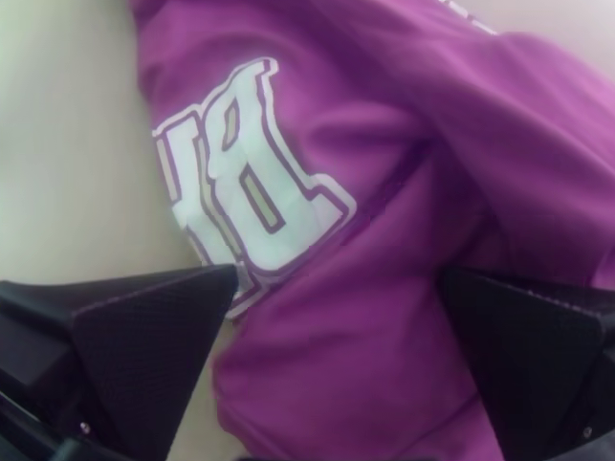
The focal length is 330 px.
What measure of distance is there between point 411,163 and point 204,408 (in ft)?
0.489

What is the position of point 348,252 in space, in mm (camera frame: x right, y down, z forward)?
(12, 6, 93)

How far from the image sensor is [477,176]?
0.266ft

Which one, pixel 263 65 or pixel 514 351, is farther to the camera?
pixel 263 65

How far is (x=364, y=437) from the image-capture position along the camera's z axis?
87 mm

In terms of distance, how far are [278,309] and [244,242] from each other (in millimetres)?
26

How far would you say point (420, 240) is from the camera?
3.60 inches

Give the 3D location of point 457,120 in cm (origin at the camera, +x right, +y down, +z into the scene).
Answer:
(4.2, -3.0, 8.1)

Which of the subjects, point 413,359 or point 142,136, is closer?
point 413,359

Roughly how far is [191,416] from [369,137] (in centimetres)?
15.9

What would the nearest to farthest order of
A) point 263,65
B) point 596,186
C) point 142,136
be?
1. point 596,186
2. point 263,65
3. point 142,136

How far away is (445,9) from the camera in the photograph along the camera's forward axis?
97 mm

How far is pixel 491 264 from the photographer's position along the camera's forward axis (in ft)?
0.295

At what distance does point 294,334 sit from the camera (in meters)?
0.094

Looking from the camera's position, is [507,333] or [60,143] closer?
[507,333]

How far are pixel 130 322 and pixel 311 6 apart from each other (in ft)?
0.405

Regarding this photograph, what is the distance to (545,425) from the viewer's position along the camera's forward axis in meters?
0.047

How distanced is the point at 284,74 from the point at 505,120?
80mm

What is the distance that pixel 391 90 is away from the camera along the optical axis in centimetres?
9.6

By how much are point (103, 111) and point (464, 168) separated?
195 mm

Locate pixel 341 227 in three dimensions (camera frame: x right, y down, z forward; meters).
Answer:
(0.010, -0.001, 0.096)

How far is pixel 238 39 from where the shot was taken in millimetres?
124

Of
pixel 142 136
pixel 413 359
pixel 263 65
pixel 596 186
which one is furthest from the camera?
pixel 142 136
